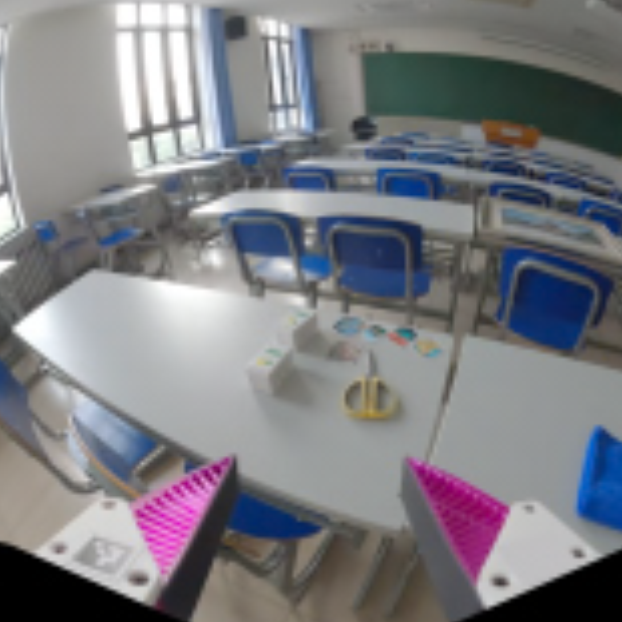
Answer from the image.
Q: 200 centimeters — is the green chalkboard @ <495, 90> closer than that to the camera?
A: no
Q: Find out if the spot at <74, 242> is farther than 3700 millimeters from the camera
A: no
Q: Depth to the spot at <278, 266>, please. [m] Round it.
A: 1.75 meters
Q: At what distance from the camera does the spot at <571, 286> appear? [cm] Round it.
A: 83 centimeters
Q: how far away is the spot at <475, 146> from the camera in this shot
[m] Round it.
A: 3.22 meters
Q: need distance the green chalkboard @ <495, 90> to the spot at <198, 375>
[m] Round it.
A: 6.77 meters
